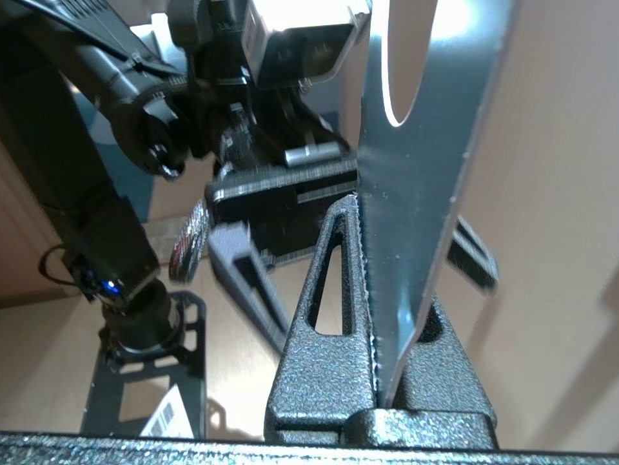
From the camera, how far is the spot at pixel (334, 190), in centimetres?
About 21.3 cm.
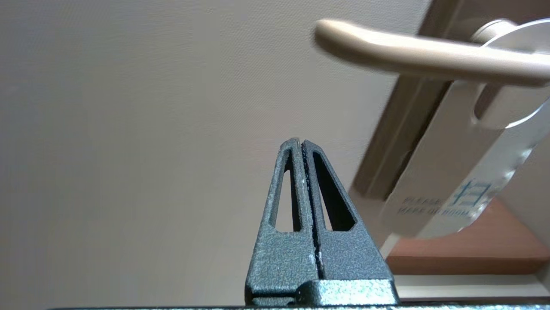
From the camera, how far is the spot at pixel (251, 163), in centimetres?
About 24.7 cm.
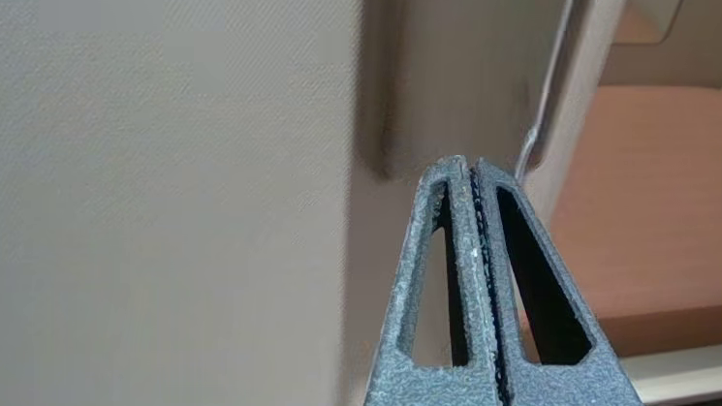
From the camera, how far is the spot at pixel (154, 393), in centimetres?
About 32.6 cm.
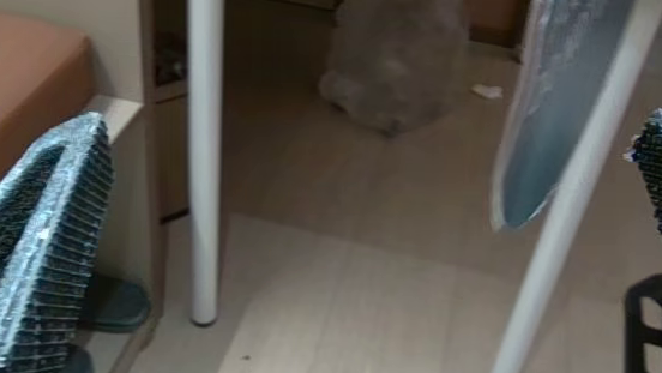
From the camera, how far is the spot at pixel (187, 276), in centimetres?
About 127.6 cm.
